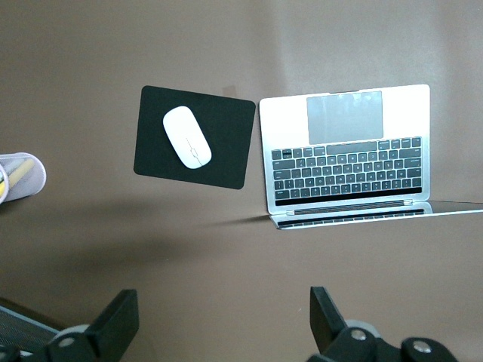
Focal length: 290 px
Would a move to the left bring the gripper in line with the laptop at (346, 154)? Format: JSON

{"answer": false}

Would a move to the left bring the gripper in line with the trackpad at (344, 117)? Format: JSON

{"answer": false}

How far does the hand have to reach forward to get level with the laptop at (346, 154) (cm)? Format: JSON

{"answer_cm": 37.3}

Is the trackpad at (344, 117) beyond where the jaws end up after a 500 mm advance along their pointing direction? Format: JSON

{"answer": false}

